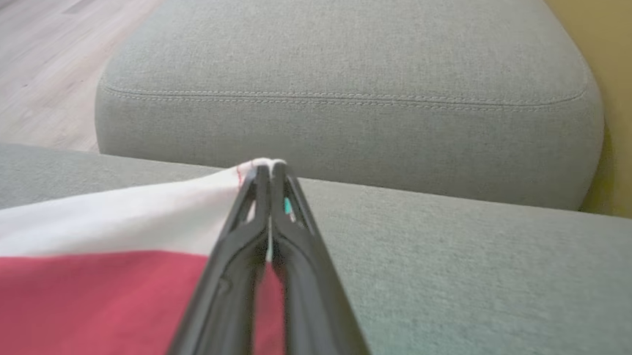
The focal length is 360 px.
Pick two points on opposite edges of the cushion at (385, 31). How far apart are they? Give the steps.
True size ≈ 50.0 cm
Edge pixels: (162, 5), (581, 55)
Apparent size = sqrt((581 - 162)^2 + (55 - 5)^2) = 422 px
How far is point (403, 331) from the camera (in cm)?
15.4
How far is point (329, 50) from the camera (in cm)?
37.3
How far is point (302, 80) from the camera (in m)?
0.363
